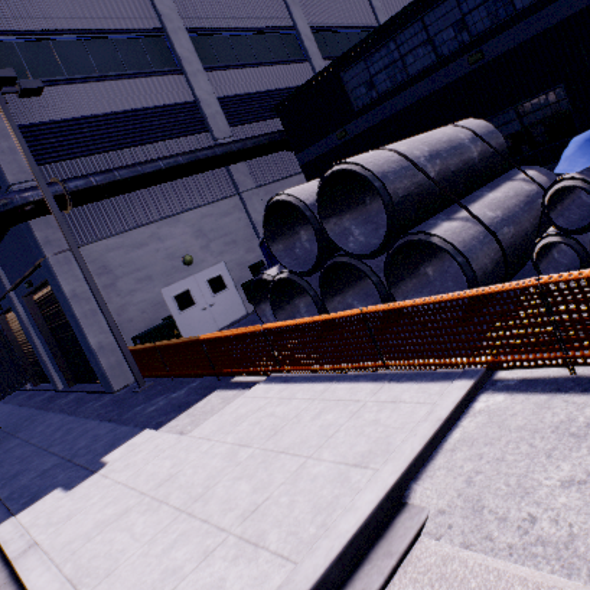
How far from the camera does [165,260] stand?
741 inches

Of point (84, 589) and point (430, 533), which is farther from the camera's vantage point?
point (84, 589)

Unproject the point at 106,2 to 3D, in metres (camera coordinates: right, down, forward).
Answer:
(-7.50, -11.85, 18.63)

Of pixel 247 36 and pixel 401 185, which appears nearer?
pixel 401 185

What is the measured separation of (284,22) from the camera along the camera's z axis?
2416 centimetres

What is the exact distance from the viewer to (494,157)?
10986 millimetres

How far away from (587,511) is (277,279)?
8933 millimetres

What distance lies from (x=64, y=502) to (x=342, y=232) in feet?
23.0

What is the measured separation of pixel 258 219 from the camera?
21.3 metres

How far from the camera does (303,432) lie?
7.03 metres

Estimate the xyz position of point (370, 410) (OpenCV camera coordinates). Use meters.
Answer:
(1.10, 1.61, 6.66)

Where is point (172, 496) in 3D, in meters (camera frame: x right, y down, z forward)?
(-1.65, 2.78, 7.10)

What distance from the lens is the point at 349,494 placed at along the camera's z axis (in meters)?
5.10

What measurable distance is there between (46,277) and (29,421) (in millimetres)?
5118

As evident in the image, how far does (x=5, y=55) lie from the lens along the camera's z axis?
54.3ft

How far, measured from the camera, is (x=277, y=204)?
11069mm

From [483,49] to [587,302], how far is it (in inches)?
420

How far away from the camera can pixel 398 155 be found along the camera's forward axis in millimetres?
9076

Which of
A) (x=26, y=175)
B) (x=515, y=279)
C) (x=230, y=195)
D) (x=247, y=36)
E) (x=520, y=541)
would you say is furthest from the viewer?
(x=247, y=36)

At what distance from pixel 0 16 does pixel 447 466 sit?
20031 mm

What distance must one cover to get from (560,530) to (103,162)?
60.1ft

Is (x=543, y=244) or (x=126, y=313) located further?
(x=126, y=313)

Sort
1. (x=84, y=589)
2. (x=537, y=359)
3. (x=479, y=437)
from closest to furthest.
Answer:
(x=479, y=437) → (x=537, y=359) → (x=84, y=589)
